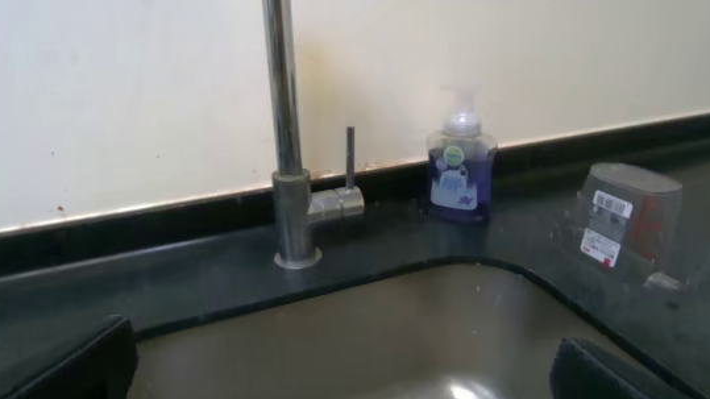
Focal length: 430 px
Please verify whether the lens is less than 0.2 m from the spot at pixel (254, 254).
Answer: Nope
Checking: how far is the spot at pixel (654, 3) from my camera right now?
Answer: Around 0.610 m
I'd like the distance from the camera to the spot at pixel (40, 79).
Answer: Around 0.382 m
Check which of the spot at pixel (111, 220) and the spot at pixel (194, 393) is farther from the camera.
Answer: The spot at pixel (111, 220)
Give the depth of the spot at pixel (270, 116) relative to the camera.
Answer: Around 0.467 m
Depth to the spot at pixel (216, 231), please.
Answer: Around 0.476 m
What's the 3D distance the spot at pixel (254, 254) to the spot at pixel (654, 3)?
Answer: Around 0.640 m
